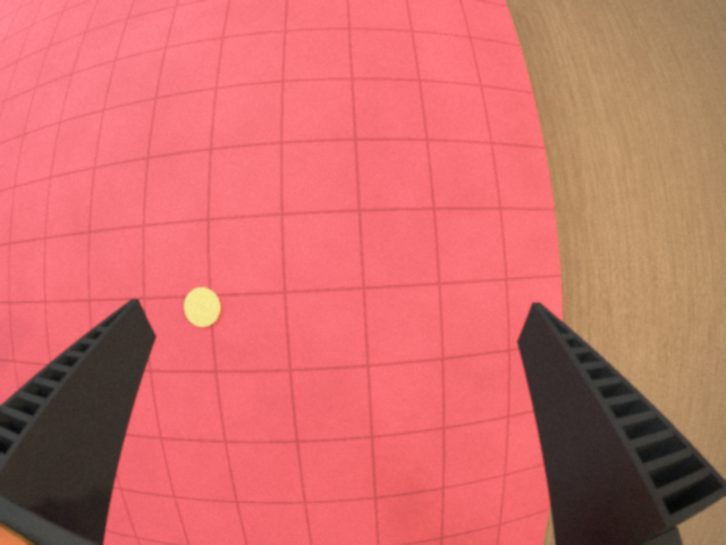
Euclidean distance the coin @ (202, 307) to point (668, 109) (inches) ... 70
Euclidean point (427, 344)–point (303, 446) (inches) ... 4
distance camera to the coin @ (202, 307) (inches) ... 8
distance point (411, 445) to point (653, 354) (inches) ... 49
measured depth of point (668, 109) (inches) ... 41
